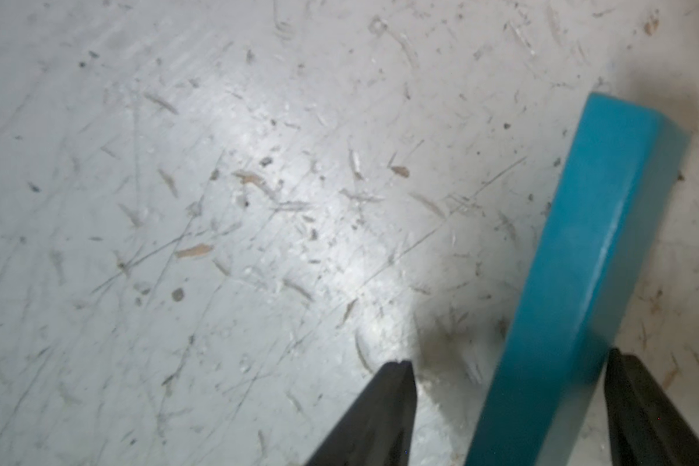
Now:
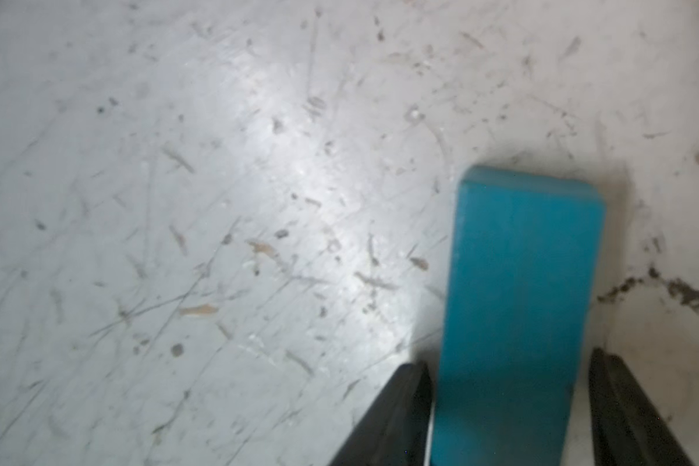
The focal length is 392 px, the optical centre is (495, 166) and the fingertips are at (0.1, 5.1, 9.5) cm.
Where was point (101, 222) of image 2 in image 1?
[93, 176]
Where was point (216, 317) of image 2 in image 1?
[212, 255]
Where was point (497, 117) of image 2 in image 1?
[455, 17]
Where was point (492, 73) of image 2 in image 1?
out of view
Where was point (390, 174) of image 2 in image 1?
[362, 87]
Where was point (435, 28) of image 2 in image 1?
out of view
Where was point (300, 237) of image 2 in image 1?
[284, 162]
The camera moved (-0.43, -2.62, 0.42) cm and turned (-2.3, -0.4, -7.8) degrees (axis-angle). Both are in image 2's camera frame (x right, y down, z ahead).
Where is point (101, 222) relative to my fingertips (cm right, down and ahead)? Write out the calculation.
Same point in image 1: (93, 176)
Lens distortion: small
Without the rotation = (93, 176) rotated by (2.3, 0.4, 7.8) degrees = (101, 106)
Disparity in y = 106 − 222 = -116 px
Pixels from centre = 106 − 166 = -60 px
Depth = (focal length × move down − pixels from centre × move ahead) ÷ disparity = (392 × (-2.62) − (-60) × 0.42) ÷ (-116) = (-1027.04 − (-25.2)) ÷ (-116) = -1001.84 ÷ (-116) = 8.6 cm
Right of the camera = (x − centre x) × depth ÷ focal length = (101 − 495) × 8.6 ÷ 392 = -8.6 cm
Down from the camera = (y − centre y) × depth ÷ focal length = (222 − 166) × 8.6 ÷ 392 = 1.2 cm
Offset = (right, down, depth) − fingertips = (-8.6, 1.2, 8.6) − (0.1, 5.1, 9.5) = (-8.7, -3.9, -0.9) cm
Between the fingers? no
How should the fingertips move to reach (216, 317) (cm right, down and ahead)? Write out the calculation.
Same point in image 1: (212, 255)
Lens distortion: small
Without the rotation = (212, 255) rotated by (2.3, 0.4, 7.8) degrees = (210, 200)
Disparity in y = 200 − 317 = -117 px
Pixels from centre = 200 − 166 = 34 px
Depth = (focal length × move down − pixels from centre × move ahead) ÷ disparity = (392 × (-2.62) − 34 × 0.42) ÷ (-117) = (-1027.04 − 14.28) ÷ (-117) = -1041.32 ÷ (-117) = 8.9 cm
Right of the camera ≈ -6.3 cm
Down from the camera ≈ 3.2 cm
Offset = (right, down, depth) − fingertips = (-6.3, 3.2, 8.9) − (0.1, 5.1, 9.5) = (-6.4, -1.9, -0.6) cm
Between the fingers? no
